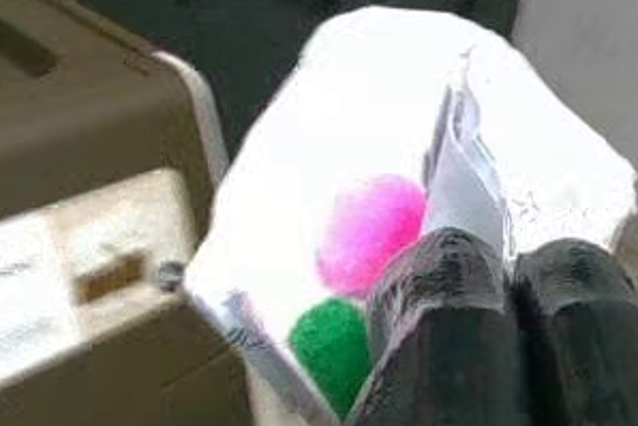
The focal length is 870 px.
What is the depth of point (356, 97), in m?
0.138
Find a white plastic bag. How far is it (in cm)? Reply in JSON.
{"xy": [407, 112], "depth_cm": 13.7}
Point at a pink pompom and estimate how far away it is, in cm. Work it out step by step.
Pixel: (375, 221)
Edge pixels: (322, 279), (409, 182)
Apparent span = √((409 - 322)² + (279 - 182)²) = 130 px
Real span ≈ 2.0 cm
Distance from the camera = focal length · real span / apparent span = 870 · 2.0 / 130 = 13.4 cm
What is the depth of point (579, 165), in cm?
13.9
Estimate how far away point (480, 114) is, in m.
0.137
